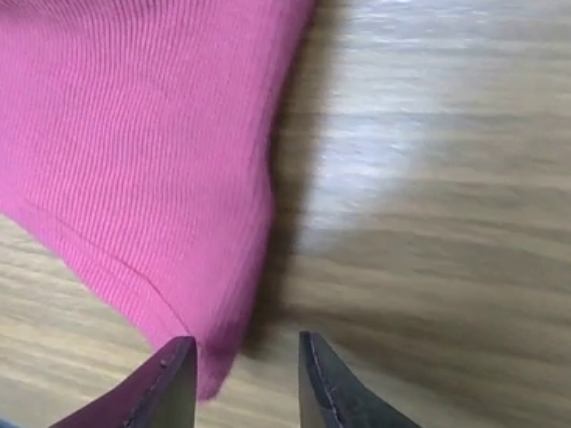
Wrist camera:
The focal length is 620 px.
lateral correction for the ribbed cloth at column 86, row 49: Left.
